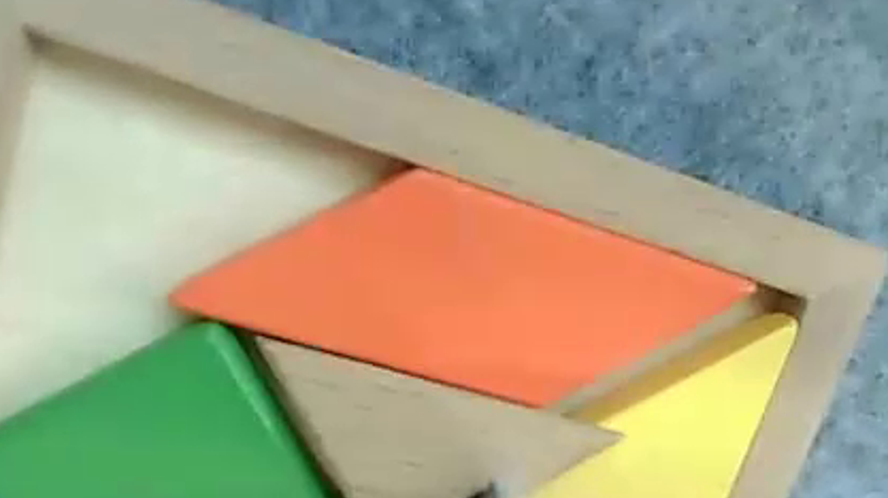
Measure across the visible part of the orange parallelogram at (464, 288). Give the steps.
True size ≈ 2.5 cm
Endpoints: (440, 380), (490, 193)
Size in pixels = √((490 - 440)² + (380 - 193)²) = 194 px
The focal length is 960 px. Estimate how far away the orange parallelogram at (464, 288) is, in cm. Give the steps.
Depth = focal length · true size / size in pixels = 960 · 2.5 / 194 = 12.4 cm
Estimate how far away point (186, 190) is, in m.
0.12
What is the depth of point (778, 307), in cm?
13.5
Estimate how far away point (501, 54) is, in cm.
12.3
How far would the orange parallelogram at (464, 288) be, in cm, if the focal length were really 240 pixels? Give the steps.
Depth = focal length · true size / size in pixels = 240 · 2.5 / 194 = 3.1 cm
